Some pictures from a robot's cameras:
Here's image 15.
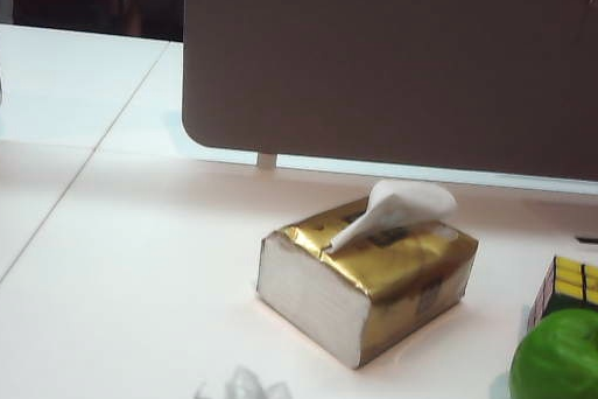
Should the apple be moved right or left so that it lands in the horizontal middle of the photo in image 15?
left
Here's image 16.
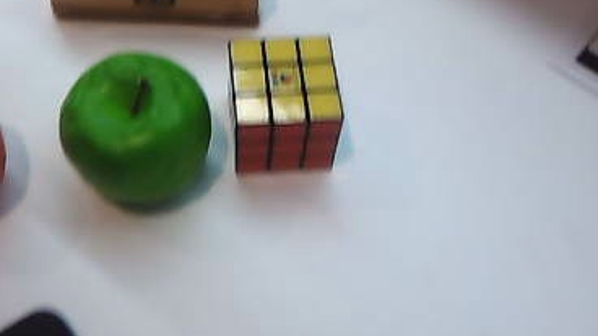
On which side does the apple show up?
left
